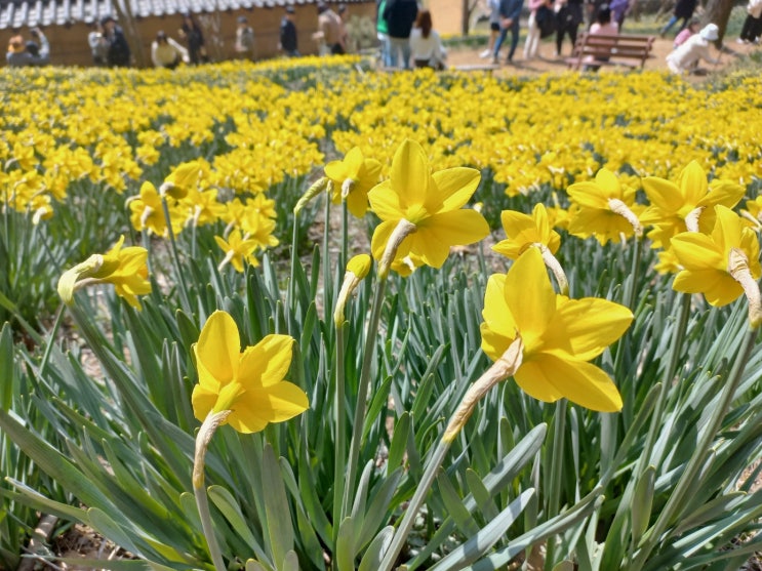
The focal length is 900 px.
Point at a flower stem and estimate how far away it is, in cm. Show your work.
Pixel: (371, 355)
Opposite edges: (341, 515), (402, 219)
Apparent span = sqrt((402 - 341)^2 + (515 - 219)^2) = 302 px
True span: about 19.9 cm
Distance from the camera = focal length * true span / apparent span = 900 * 19.9 / 302 = 59.3 cm
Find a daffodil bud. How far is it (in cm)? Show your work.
Pixel: (351, 284)
Opposite edges: (334, 323), (364, 254)
Apparent span = sqrt((364 - 334)^2 + (323 - 254)^2) = 75 px
True span: about 4.8 cm
Distance from the camera = focal length * true span / apparent span = 900 * 4.8 / 75 = 57.6 cm
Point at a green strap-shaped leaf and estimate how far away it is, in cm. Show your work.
Pixel: (276, 507)
Opposite edges: (268, 444), (280, 570)
Apparent span = sqrt((280 - 268)^2 + (570 - 444)^2) = 127 px
True span: about 8.8 cm
Distance from the camera = focal length * true span / apparent span = 900 * 8.8 / 127 = 62.4 cm
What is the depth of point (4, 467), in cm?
86.1
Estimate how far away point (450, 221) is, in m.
0.616
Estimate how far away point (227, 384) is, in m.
0.554
